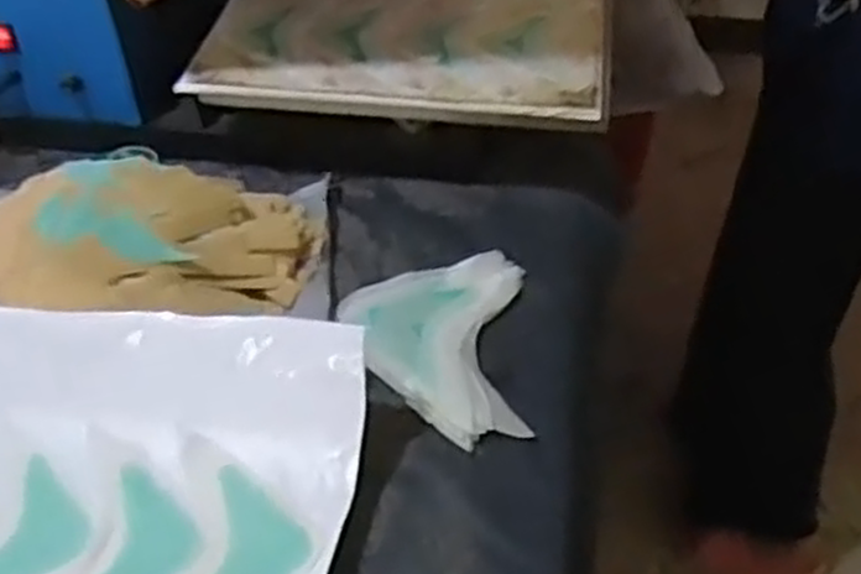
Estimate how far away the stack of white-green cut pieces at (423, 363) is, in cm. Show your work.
Edge pixels: (472, 255), (472, 452)
Physical span ≈ 16.4 cm
Span in pixels = 452 − 255 = 197 px
Focal length ≈ 960 px
Distance from the camera = focal length × physical span ÷ span in pixels = 960 × 16.4 ÷ 197 = 79.9 cm
